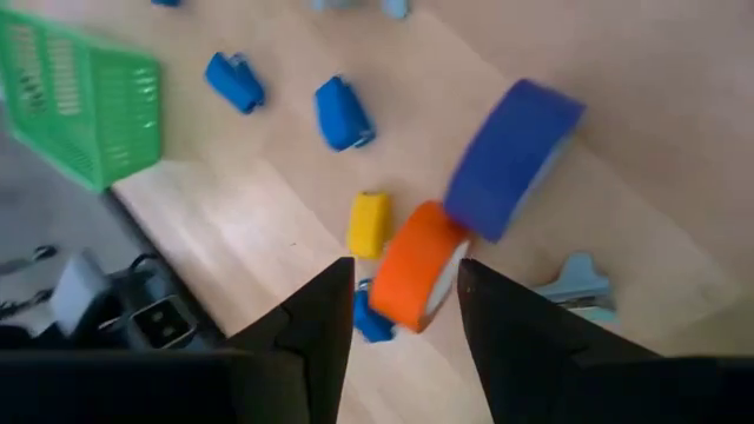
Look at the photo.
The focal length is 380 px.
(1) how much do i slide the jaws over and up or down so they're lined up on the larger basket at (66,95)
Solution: Left: 30.4 cm, then up: 3.4 cm.
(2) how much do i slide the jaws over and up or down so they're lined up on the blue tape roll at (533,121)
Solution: Right: 4.3 cm, then up: 3.9 cm.
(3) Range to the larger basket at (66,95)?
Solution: Approx. 35.9 cm.
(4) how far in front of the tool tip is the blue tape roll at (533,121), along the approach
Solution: Approx. 3.6 cm.
